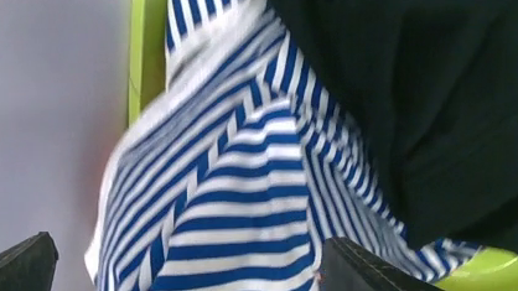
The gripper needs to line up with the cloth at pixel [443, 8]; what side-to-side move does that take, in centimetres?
right 8.7
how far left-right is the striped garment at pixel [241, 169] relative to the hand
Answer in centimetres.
right 1.9
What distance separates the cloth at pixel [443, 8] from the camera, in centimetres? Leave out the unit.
16.7
